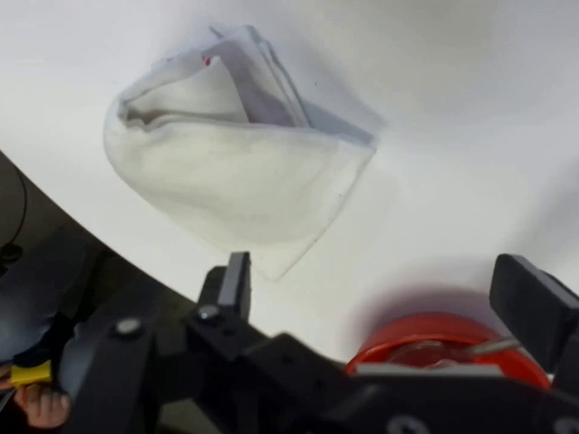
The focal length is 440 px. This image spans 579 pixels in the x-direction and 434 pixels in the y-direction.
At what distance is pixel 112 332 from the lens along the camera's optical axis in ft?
0.344

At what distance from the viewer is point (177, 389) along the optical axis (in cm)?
11.2

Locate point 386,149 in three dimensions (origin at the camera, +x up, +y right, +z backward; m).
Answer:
(0.046, 0.066, -0.302)

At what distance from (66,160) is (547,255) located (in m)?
0.377

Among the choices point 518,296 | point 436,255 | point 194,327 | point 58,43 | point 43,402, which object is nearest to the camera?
point 194,327

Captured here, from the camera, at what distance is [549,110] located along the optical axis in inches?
10.72

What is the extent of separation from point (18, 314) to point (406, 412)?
1.064 m

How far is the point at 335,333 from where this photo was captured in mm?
426

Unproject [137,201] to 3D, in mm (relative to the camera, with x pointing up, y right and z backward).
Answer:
(13, -124, -360)

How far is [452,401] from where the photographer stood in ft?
0.291

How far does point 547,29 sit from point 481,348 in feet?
0.718

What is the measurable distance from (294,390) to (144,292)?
1139 millimetres

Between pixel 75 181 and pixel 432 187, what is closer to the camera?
pixel 432 187

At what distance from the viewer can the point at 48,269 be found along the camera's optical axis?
1.072 m

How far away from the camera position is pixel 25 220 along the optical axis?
56.97 inches

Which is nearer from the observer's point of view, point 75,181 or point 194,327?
point 194,327

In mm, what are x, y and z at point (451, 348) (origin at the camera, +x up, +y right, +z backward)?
(-105, 129, -354)

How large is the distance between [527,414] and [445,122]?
0.753 ft

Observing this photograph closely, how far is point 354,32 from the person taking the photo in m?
0.260

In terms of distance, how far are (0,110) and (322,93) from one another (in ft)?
0.785

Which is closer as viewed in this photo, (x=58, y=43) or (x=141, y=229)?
(x=58, y=43)

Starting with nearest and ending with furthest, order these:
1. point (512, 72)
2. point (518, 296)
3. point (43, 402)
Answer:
1. point (518, 296)
2. point (512, 72)
3. point (43, 402)

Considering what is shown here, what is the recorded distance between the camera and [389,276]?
372 millimetres
